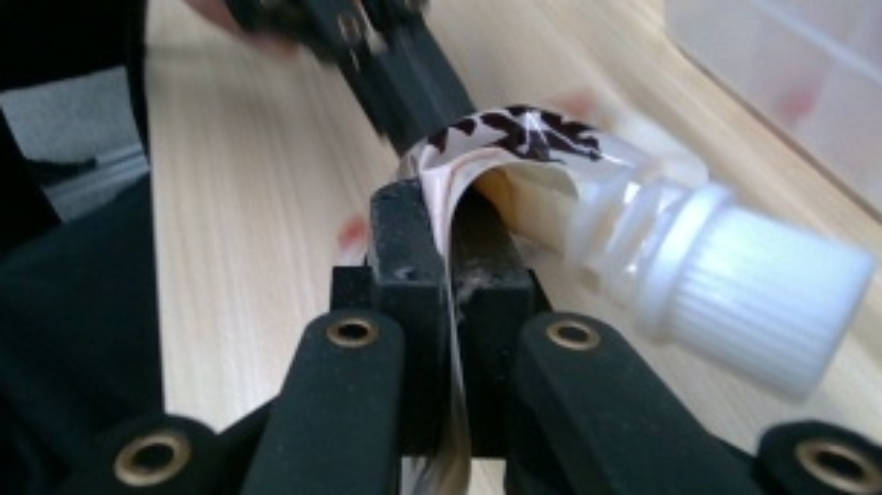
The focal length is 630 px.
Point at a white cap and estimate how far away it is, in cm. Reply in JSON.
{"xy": [753, 288], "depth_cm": 8.2}
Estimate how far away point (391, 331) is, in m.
0.07
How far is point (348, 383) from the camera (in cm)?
6.2
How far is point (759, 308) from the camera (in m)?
0.08
